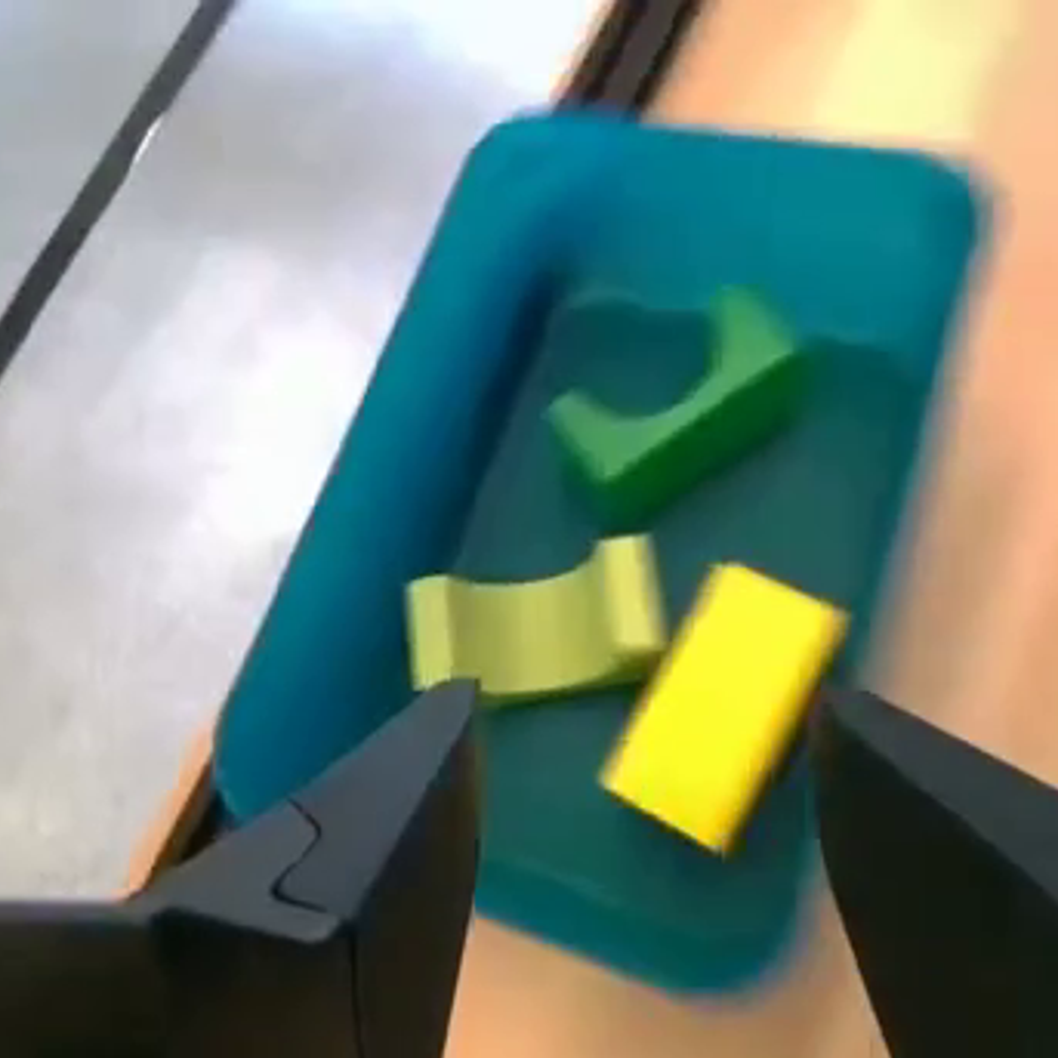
the yellow block width, estimated ... 1.3 inches.
approx. length of the yellow block ... 2.3 inches.
depth to the pale green arch ... 9.9 inches.
the yellow block depth ... 8.6 inches.
